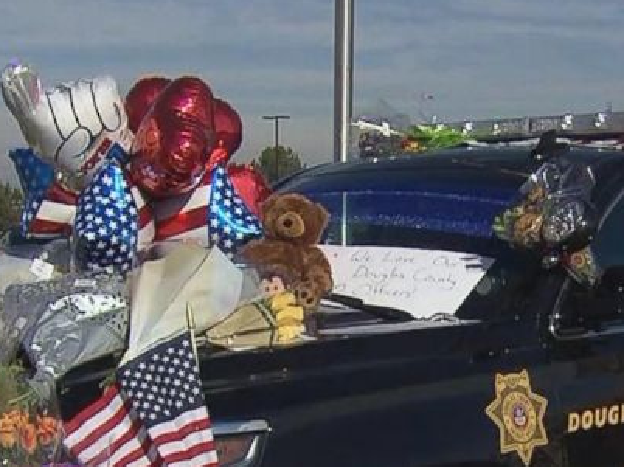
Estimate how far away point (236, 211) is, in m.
3.881
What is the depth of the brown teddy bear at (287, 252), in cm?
356.4
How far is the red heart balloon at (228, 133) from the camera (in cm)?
404.7
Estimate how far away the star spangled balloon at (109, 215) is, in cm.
372.5
